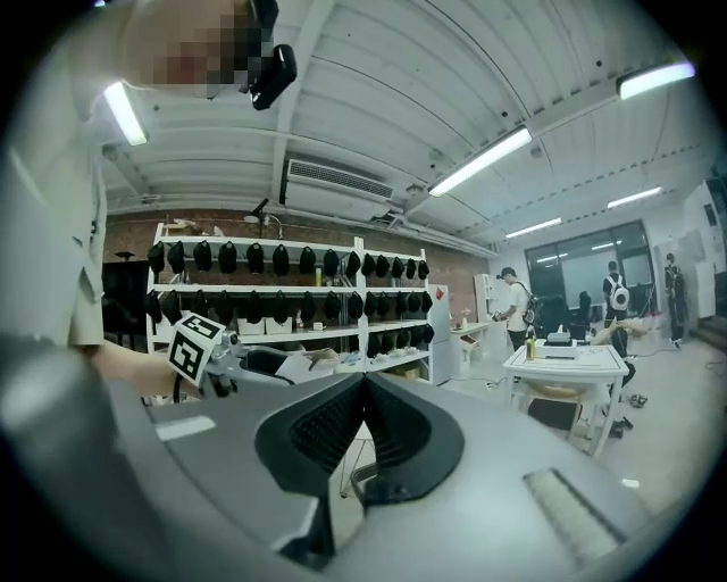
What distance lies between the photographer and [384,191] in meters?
1.92

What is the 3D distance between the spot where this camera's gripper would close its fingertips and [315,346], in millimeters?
2152

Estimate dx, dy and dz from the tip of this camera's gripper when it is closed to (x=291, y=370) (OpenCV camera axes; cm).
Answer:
(-10.2, 6.2, 11.2)

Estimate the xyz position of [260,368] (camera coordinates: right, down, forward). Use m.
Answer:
(-0.184, 0.137, 0.251)

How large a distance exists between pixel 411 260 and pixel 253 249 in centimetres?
169.9

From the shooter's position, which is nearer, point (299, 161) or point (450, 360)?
point (299, 161)

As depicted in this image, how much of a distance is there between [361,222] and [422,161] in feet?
3.82

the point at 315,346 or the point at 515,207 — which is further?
the point at 515,207

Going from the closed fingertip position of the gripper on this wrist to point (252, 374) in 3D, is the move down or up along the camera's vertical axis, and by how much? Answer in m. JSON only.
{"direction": "down", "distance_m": 0.060}

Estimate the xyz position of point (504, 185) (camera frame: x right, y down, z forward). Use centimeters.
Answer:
(205.1, -154.5, 193.3)

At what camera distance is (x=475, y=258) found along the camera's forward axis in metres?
4.26

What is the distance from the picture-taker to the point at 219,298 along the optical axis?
1085 mm

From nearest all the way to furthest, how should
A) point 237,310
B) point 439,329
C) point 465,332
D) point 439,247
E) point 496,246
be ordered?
point 237,310 < point 439,329 < point 465,332 < point 439,247 < point 496,246

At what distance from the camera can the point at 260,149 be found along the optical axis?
1.33m

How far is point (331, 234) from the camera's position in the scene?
236.2 cm

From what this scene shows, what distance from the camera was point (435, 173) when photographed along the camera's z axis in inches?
74.50

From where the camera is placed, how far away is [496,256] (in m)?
4.12

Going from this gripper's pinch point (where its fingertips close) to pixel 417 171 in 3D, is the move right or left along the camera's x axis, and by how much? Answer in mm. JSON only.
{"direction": "right", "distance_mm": 629}

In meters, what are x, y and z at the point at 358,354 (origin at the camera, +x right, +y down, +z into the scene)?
(-0.090, 0.615, 1.557)

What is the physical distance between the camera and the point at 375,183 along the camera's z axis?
182.4cm

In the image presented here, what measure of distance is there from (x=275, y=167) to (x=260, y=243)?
2.833ft

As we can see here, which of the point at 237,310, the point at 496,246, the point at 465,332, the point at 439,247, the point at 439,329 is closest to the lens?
the point at 237,310

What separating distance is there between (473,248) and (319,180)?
367.6cm

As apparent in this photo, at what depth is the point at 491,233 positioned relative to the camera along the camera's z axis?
3.56m

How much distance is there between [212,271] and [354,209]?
1925mm

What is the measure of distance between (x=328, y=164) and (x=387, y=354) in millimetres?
2266
